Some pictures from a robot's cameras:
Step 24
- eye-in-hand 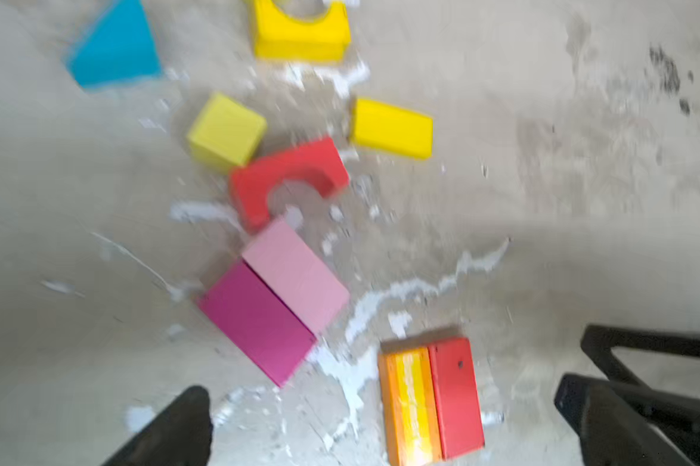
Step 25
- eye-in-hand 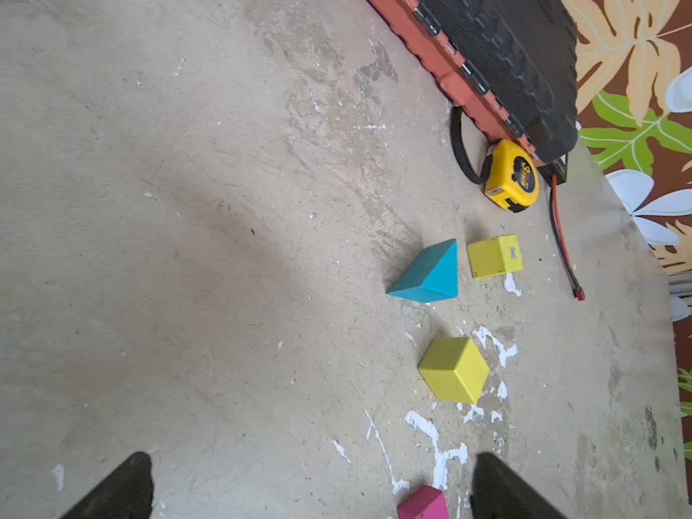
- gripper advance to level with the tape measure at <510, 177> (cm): 26
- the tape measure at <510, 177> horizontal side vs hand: right
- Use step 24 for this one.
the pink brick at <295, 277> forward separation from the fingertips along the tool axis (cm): 12
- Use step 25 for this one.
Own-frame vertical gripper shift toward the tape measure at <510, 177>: up
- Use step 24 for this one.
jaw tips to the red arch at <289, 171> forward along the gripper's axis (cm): 15
